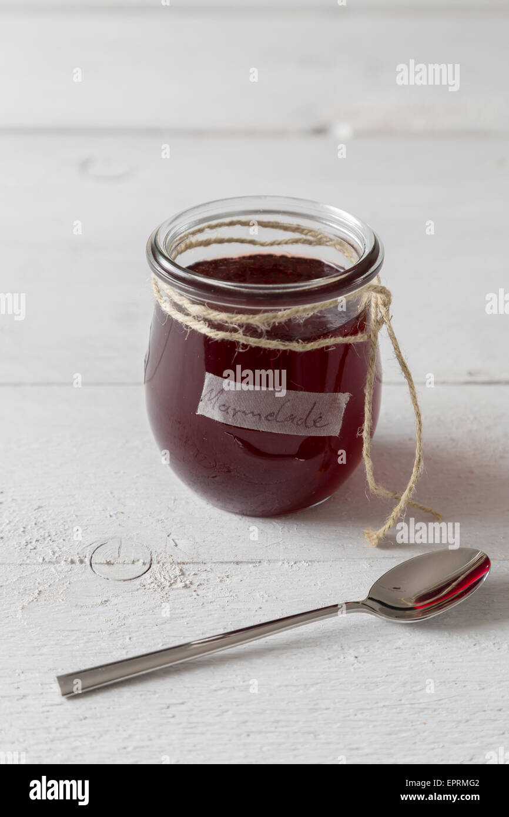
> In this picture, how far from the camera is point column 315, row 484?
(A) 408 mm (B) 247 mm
(A)
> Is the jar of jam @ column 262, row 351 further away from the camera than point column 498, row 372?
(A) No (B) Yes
(A)
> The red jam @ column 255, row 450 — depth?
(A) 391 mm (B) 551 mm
(A)
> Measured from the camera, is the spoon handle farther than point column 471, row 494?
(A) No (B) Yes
(A)
